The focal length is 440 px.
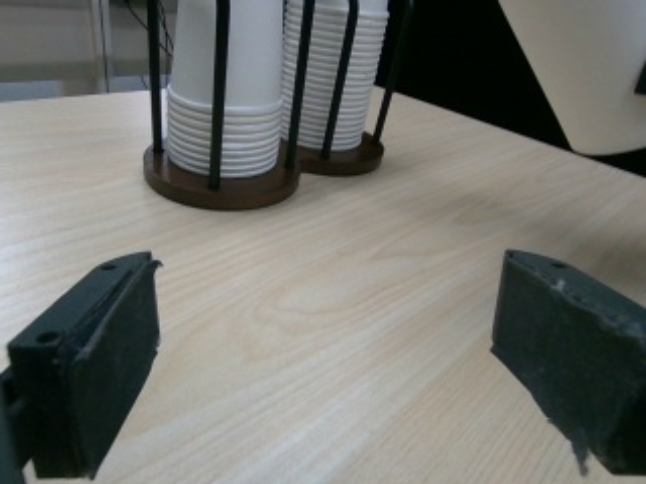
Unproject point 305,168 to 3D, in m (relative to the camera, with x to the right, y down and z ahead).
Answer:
(-0.013, -0.055, 0.328)

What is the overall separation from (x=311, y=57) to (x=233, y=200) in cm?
12.4

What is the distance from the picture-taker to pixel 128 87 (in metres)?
1.618

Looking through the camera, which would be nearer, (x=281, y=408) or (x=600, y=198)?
(x=281, y=408)

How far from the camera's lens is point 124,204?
250 mm

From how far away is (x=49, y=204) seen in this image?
236mm

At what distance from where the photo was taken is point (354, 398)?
165 millimetres

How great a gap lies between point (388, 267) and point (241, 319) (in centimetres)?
9.2

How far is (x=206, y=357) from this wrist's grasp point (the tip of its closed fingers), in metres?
0.081

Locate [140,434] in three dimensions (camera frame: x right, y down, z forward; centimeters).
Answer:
(-5.9, 6.2, 13.6)

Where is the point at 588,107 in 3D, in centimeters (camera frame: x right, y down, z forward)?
(12.0, -6.1, 20.6)

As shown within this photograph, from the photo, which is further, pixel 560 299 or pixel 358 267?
pixel 358 267

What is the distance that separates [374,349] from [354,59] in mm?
213

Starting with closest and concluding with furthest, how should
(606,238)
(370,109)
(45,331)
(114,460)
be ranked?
(45,331)
(114,460)
(606,238)
(370,109)

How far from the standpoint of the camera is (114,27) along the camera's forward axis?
1.477m

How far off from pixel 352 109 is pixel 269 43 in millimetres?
100

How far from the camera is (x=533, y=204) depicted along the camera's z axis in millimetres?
354

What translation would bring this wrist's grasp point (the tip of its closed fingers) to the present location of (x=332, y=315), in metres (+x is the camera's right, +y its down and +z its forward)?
(0.002, 0.026, 0.088)

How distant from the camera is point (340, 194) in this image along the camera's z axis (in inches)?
12.28

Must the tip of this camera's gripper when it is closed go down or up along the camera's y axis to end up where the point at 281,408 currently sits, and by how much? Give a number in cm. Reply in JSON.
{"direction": "down", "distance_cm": 5.2}

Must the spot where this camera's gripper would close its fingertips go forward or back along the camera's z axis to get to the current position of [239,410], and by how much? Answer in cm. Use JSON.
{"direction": "forward", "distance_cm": 3.7}

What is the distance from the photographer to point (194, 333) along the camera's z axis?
0.580 feet

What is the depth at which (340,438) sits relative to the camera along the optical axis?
150mm

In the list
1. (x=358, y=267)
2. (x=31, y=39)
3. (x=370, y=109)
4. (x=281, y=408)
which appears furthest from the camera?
(x=31, y=39)

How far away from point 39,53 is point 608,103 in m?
1.664

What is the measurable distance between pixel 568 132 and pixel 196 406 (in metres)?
0.214

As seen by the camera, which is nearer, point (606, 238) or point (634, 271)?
point (634, 271)
